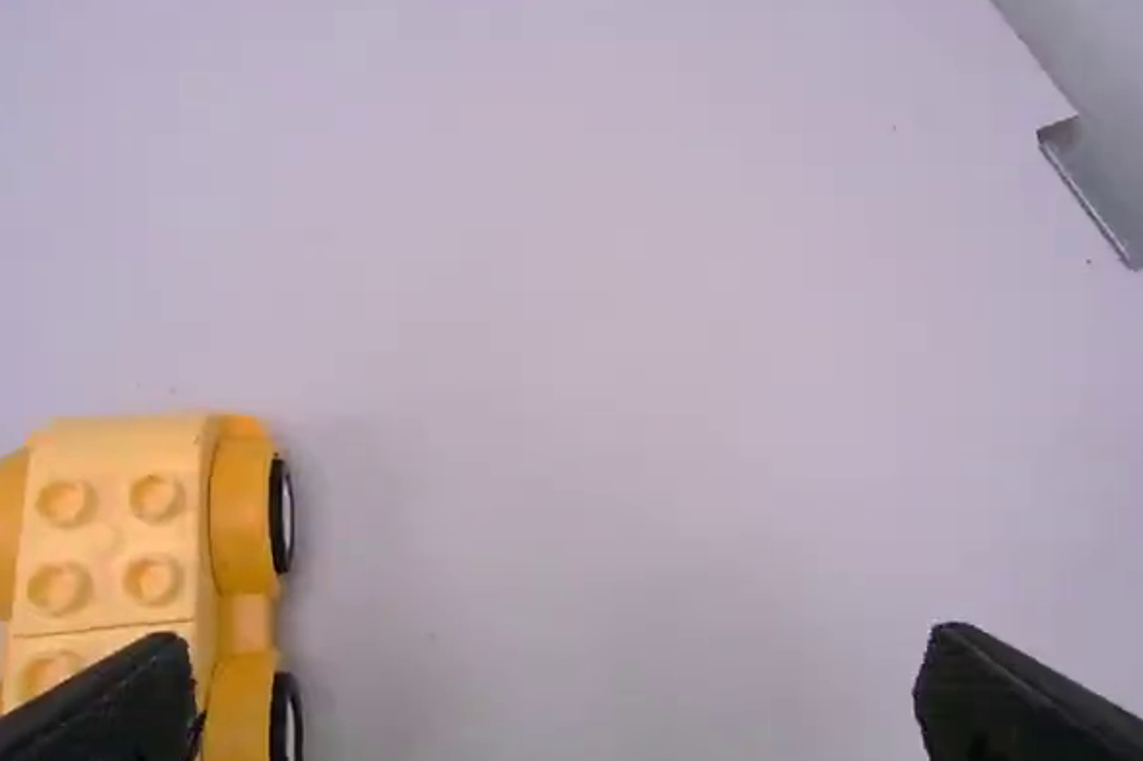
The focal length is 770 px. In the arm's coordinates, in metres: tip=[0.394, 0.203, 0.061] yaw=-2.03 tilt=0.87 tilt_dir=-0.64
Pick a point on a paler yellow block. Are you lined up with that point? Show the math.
Paler yellow block: pixel (121, 530)
Where the gripper would land if lowered straight down: (480, 692)
Gap right in the image ≈ -0.074 m
Gap up in the image ≈ 0.028 m
Image right, in the arm's axes = (cos(yaw), sin(yaw)) = (cos(-2.03), sin(-2.03)) = (-0.443, -0.896)
Image up, in the arm's axes = (-sin(yaw), cos(yaw)) = (0.896, -0.443)
Move = gap right * image right + gap up * image up = -0.074 * (-0.443, -0.896) + 0.028 * (0.896, -0.443) = (0.058, 0.054) m
New position = tip + move = (0.394, 0.203) + (0.058, 0.054) = (0.452, 0.257) m
Distance to move = sqrt(0.058^2 + 0.054^2) = 0.079 m
Lined up (within 0.02 m)? 0.079 >= 0.02, so no
